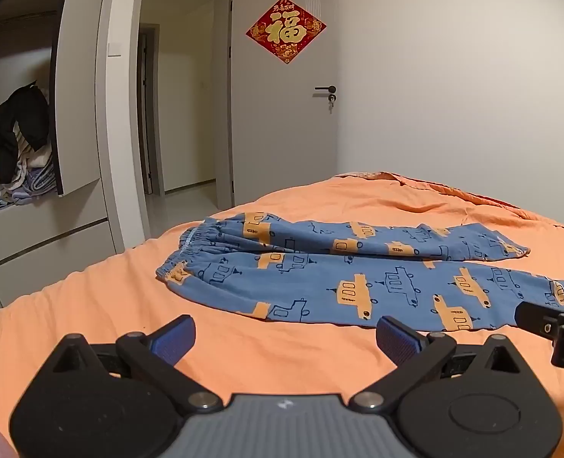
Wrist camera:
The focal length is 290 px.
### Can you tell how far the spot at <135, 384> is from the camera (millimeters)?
I'd say 57 millimeters.

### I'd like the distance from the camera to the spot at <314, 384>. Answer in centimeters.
The camera is 21.1 centimeters from the spot at <314, 384>.

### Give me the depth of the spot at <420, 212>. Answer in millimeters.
Approximately 657 millimeters.

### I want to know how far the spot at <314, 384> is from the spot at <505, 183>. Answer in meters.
I get 1.887 meters.

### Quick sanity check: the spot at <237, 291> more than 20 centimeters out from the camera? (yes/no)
yes

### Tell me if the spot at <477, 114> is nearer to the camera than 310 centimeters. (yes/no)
yes

